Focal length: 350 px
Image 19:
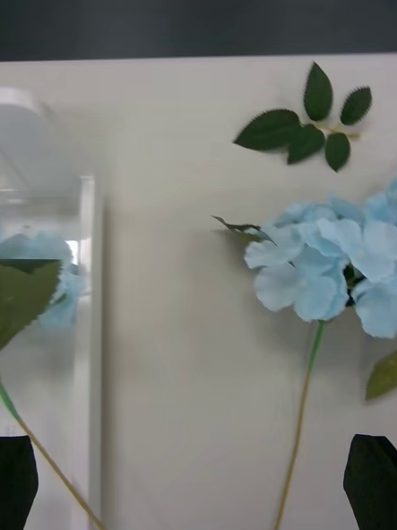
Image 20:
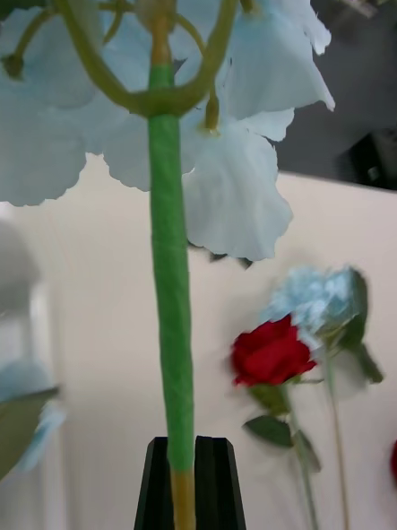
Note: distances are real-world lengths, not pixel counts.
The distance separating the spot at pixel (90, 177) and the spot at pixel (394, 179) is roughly 2.30m.
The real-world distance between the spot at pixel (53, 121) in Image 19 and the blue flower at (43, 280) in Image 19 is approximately 0.13m.
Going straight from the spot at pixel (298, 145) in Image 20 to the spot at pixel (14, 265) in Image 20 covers 2.19m.
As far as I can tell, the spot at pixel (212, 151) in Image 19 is 0.39m from the camera.
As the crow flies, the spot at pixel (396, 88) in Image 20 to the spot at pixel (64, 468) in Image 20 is 4.26m.
